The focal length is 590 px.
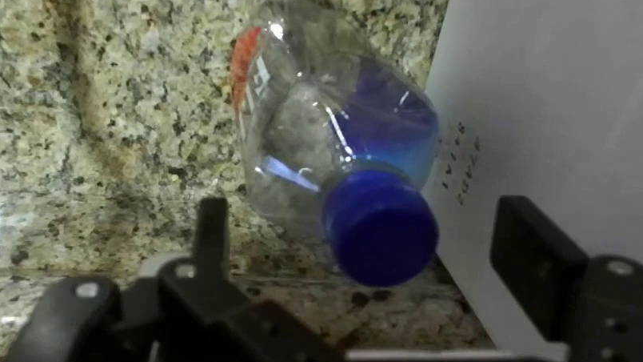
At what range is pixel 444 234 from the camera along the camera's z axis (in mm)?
302

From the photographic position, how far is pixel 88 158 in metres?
0.32

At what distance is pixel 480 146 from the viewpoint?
0.890 ft

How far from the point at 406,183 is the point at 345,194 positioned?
1.8 cm

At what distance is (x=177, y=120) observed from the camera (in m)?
0.32

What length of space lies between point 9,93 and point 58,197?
0.06m

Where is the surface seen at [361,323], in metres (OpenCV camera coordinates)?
(0.017, 0.063, 0.263)

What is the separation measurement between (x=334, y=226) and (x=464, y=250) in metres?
0.13

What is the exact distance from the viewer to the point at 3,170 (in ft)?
1.02

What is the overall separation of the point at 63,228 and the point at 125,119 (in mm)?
67

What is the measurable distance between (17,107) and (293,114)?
0.593 feet

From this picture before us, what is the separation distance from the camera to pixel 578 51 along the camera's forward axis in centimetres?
20.9

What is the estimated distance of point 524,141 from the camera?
0.24 meters

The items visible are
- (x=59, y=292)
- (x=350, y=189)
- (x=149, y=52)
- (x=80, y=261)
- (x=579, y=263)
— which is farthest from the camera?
(x=149, y=52)

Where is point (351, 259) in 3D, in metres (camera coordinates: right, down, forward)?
(0.008, 0.022, 0.167)

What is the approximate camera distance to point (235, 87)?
0.27 metres

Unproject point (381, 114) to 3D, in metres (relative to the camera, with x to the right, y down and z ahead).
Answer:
(0.019, -0.022, 0.196)

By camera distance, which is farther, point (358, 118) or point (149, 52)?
point (149, 52)

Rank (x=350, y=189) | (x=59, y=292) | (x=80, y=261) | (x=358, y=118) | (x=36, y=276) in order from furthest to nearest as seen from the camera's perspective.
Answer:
(x=80, y=261) > (x=36, y=276) > (x=358, y=118) > (x=350, y=189) > (x=59, y=292)

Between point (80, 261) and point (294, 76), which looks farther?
point (80, 261)

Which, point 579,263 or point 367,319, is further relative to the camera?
point 367,319

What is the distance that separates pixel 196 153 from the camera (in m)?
0.33
